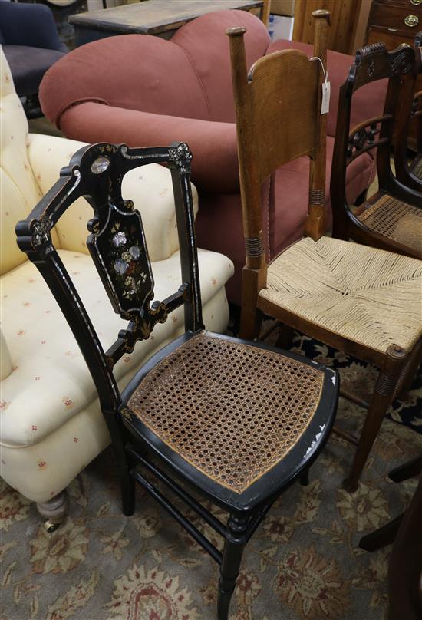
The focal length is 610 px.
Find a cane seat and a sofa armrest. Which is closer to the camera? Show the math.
Cane seat: pixel (229, 406), depth ≈ 121.8 cm
Sofa armrest: pixel (163, 133), depth ≈ 153.9 cm
Comparison: 121.8 < 153.9
Closer to the camera: cane seat
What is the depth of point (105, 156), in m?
1.056
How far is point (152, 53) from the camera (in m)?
1.975
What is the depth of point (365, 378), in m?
1.750
